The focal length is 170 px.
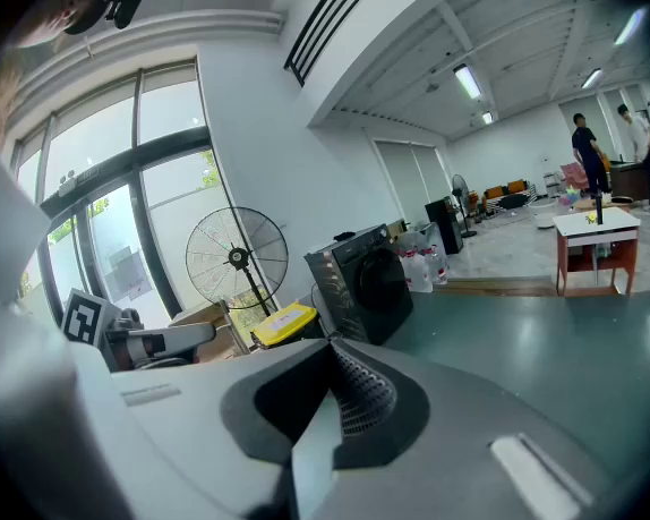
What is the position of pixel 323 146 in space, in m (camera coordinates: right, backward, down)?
(-0.034, -2.046, -1.522)

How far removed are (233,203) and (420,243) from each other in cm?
232.8

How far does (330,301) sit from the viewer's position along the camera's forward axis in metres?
1.479

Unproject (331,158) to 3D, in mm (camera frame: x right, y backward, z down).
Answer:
(75, -2095, -1373)

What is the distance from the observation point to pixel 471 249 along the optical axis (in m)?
2.566

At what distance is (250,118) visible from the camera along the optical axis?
158.4 cm

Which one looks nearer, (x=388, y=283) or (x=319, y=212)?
(x=388, y=283)

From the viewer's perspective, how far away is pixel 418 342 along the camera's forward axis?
1085 mm

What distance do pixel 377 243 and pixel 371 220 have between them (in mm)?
1205

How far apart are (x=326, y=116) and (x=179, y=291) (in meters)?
2.890

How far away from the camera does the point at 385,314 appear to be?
4.197 ft

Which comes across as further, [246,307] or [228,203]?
[228,203]

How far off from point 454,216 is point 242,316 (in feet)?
12.400

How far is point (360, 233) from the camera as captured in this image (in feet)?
4.351

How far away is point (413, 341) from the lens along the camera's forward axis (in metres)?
1.119

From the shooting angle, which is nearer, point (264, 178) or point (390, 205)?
point (264, 178)

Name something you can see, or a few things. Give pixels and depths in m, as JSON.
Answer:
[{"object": "washing machine", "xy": [360, 284], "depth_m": 1.148}]

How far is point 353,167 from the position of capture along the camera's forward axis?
228.3cm
